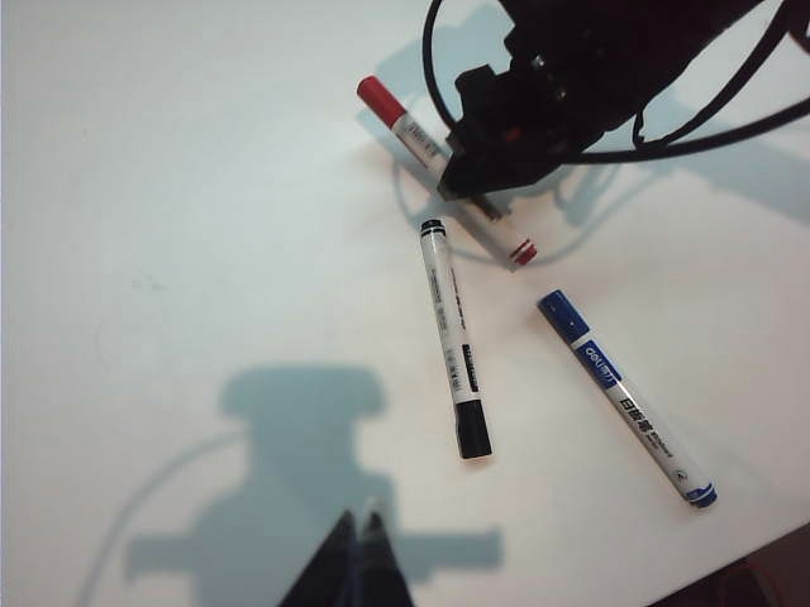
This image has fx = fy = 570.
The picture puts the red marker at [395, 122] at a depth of 341mm.
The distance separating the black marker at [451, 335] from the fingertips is 251mm.
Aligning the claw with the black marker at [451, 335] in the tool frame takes 28mm right and 103mm down.
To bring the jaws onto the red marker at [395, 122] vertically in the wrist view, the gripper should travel 9mm up.
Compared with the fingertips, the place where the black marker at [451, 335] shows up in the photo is higher.
